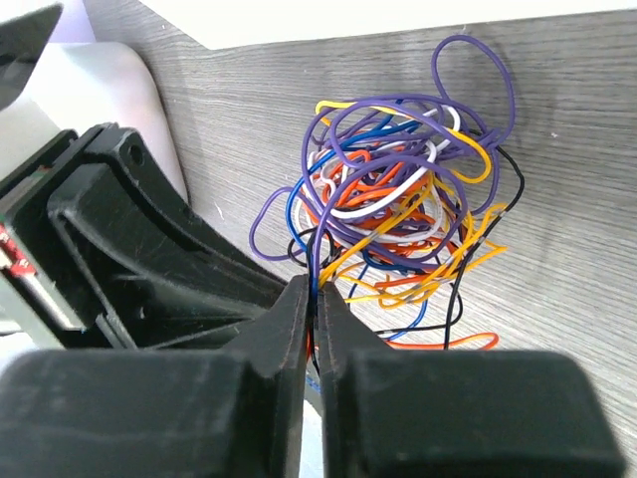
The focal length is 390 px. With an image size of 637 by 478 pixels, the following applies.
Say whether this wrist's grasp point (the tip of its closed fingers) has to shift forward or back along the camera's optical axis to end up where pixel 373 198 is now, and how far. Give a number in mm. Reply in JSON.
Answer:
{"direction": "back", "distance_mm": 21}

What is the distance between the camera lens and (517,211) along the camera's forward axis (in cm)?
16.1

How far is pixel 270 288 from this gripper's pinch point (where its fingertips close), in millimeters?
28

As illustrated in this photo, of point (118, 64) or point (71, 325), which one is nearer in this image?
point (71, 325)

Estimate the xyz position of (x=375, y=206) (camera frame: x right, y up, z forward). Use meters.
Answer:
(0.018, 0.010, 0.125)

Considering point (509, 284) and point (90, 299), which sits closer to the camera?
point (90, 299)

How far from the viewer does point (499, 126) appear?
0.153 meters

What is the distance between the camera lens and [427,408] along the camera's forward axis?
0.032 m

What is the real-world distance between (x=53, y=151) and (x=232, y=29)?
0.377 ft

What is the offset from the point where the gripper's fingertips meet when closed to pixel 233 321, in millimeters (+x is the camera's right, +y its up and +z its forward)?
(-34, -17, 14)

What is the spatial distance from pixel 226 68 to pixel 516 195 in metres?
0.241

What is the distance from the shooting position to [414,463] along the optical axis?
30 mm

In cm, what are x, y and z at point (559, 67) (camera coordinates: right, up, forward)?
(8.0, 5.7, 12.9)

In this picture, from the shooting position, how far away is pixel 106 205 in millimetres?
124

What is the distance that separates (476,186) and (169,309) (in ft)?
0.461

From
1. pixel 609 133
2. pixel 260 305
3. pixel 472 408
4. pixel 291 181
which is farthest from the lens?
pixel 291 181

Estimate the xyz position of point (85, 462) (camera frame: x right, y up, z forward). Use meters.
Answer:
(-0.018, -0.017, 0.029)

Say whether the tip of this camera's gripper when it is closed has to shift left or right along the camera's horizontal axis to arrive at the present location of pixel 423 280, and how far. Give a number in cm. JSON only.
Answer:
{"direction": "right", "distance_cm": 4.0}

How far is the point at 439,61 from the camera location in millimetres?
162

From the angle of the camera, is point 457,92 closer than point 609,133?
No

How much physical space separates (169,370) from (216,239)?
0.137 metres

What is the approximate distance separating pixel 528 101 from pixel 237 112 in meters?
0.232

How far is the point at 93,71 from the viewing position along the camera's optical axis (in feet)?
1.281

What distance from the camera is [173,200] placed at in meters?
0.156

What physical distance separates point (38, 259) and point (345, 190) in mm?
96

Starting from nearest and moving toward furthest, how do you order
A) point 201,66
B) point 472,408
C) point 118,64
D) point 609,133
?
point 472,408 < point 609,133 < point 201,66 < point 118,64

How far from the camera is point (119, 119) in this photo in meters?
0.409
